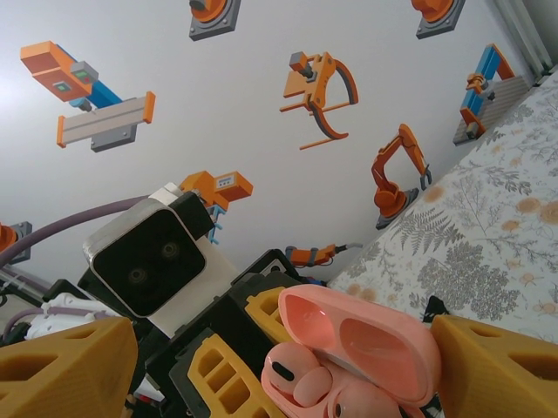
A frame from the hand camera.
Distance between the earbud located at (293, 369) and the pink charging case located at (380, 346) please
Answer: That's roughly 29 mm.
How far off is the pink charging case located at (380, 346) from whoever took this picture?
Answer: The depth is 92 mm.
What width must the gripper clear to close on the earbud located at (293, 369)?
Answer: Something like 20 mm.
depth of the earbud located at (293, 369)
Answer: The earbud located at (293, 369) sits about 104 mm away.
